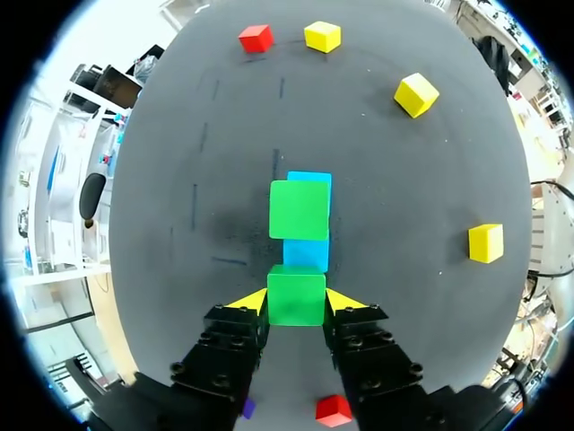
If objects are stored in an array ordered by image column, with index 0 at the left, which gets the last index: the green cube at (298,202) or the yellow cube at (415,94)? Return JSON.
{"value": "the yellow cube"}

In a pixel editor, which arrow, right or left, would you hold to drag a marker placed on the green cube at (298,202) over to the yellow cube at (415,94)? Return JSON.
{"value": "right"}

